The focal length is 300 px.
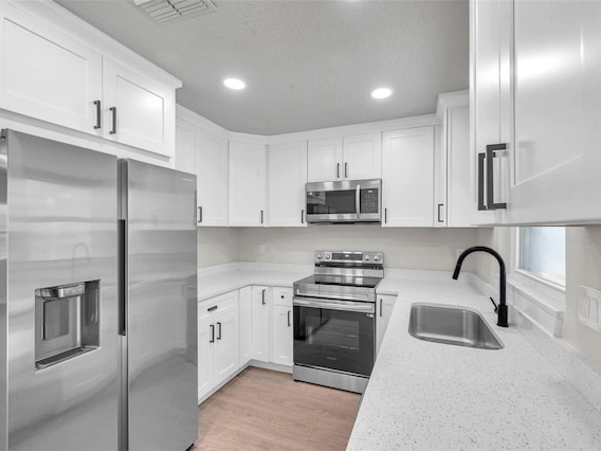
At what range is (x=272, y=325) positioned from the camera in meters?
2.89

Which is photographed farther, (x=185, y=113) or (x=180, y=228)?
(x=185, y=113)

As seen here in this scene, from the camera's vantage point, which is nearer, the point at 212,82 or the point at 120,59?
the point at 120,59

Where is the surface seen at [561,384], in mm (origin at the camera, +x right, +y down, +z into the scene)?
(826, 503, 913)

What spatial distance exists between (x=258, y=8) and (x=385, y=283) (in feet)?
7.47

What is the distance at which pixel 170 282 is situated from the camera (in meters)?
1.67

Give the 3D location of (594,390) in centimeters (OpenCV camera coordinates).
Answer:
(81, 45, 79)

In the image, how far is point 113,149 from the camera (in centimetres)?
163

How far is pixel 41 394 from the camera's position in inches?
43.9

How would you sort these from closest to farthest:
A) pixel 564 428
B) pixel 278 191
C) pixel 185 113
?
pixel 564 428, pixel 185 113, pixel 278 191

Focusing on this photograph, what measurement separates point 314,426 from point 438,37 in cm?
256

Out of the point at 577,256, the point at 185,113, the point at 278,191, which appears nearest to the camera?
the point at 577,256

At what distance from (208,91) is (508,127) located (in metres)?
2.09

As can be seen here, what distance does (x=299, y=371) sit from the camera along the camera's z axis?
2.71 metres

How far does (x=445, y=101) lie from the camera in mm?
2204

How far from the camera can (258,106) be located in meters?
2.44

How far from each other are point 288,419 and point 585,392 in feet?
6.23

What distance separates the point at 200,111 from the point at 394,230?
2141mm

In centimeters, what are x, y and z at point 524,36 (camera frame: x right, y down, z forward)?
(38, -32, 49)

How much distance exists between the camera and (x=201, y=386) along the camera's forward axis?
2.28 m

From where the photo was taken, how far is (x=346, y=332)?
2.55 metres

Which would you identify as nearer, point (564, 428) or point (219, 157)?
point (564, 428)

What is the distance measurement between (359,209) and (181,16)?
6.31 feet
